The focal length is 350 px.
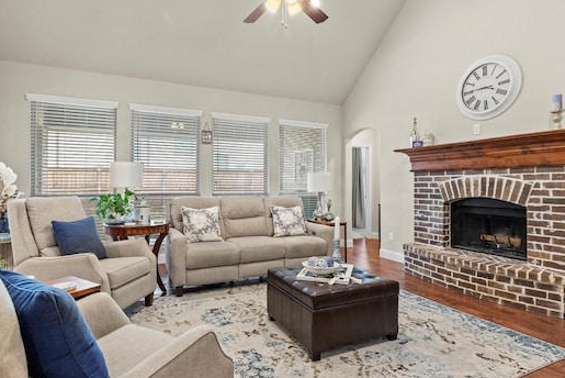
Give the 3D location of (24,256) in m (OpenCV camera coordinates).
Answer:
(-2.10, 0.55, 2.76)

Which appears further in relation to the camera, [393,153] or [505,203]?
[393,153]

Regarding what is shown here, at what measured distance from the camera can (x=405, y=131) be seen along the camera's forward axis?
17.0 feet

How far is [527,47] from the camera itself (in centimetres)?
376

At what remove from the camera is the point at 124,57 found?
4.57 metres

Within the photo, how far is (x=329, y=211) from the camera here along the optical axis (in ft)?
19.0

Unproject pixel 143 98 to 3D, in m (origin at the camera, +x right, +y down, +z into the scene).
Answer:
(-2.05, -1.33, 4.99)

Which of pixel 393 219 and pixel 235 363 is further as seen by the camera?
pixel 393 219

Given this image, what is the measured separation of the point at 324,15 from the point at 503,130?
2463mm

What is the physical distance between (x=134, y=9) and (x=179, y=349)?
4225 millimetres

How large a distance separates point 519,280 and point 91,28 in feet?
17.8

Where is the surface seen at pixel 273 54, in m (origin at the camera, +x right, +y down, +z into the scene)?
(-0.14, -2.03, 5.18)

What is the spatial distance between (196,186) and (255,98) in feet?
5.79

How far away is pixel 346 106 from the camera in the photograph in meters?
6.49

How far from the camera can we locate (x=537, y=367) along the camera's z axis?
2361mm

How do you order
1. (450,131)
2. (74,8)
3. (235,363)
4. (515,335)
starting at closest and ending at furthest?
(235,363) < (515,335) < (74,8) < (450,131)

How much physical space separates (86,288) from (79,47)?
361cm

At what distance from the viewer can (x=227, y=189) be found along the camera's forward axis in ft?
18.7

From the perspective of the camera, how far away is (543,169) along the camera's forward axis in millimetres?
3540

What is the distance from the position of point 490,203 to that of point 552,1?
2.15 metres

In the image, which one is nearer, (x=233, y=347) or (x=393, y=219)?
(x=233, y=347)

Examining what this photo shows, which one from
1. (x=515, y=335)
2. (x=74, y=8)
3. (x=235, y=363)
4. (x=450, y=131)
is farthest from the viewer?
(x=450, y=131)

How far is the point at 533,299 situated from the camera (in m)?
3.38
